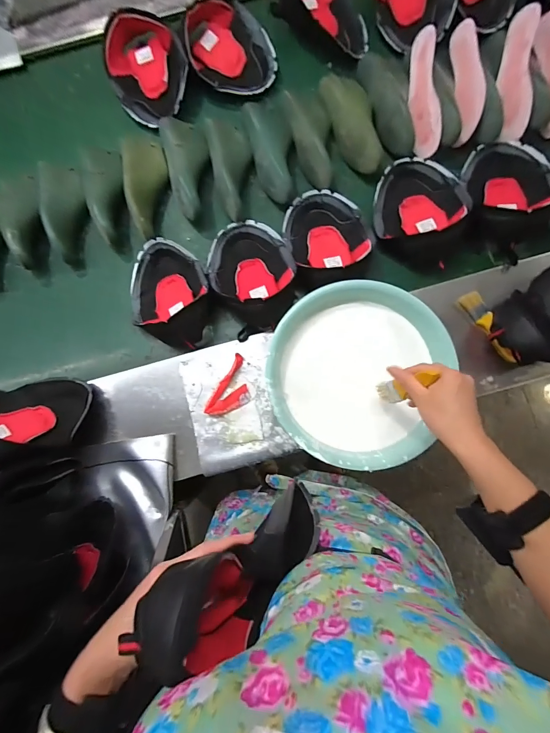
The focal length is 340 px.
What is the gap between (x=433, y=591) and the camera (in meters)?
0.32

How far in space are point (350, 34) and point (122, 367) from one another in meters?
0.91

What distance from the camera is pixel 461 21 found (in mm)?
693

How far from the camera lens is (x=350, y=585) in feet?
0.94

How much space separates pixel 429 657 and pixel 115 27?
108.7cm

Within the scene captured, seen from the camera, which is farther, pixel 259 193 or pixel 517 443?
pixel 517 443

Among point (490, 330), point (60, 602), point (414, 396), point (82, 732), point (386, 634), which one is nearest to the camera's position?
point (386, 634)

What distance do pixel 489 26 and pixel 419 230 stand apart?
0.53 meters

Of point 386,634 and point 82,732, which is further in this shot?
point 82,732

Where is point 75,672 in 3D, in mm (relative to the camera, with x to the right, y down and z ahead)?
(-171, 263, 289)

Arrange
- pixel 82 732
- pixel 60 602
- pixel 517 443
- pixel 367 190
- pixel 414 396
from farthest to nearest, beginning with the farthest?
1. pixel 517 443
2. pixel 367 190
3. pixel 60 602
4. pixel 414 396
5. pixel 82 732

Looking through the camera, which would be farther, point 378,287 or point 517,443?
point 517,443

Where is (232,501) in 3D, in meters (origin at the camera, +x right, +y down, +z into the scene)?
(-0.090, 0.288, 0.719)

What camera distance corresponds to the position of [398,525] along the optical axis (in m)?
0.51

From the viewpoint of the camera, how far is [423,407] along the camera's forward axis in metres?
0.42

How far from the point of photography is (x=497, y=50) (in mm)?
706

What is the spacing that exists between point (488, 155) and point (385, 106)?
0.24 m

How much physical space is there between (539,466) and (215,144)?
5.357 feet

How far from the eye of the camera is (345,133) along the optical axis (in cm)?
71.9

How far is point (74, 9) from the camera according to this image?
765mm

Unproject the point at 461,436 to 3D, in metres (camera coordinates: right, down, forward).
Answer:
(0.212, 0.080, 0.381)

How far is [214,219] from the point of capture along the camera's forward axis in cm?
74.6

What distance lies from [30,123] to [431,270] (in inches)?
39.69
